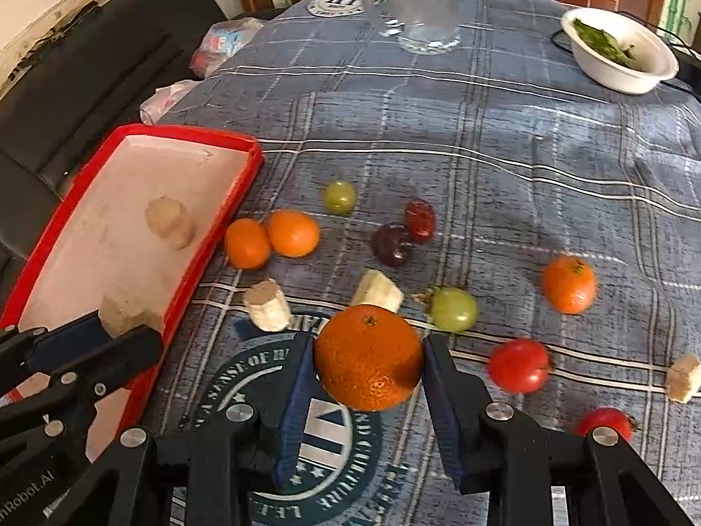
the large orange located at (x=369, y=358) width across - 3 cm
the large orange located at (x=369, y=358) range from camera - 10 cm
